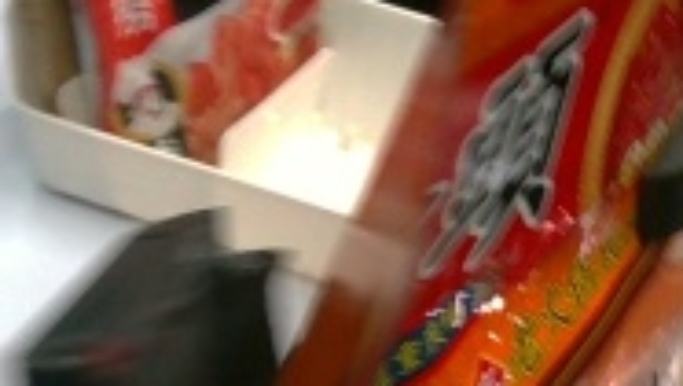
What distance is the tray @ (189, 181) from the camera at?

36.8 cm

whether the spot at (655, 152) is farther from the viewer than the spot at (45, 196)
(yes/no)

no

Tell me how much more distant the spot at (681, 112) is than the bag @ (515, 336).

2.7 cm

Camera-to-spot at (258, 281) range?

9.4 cm

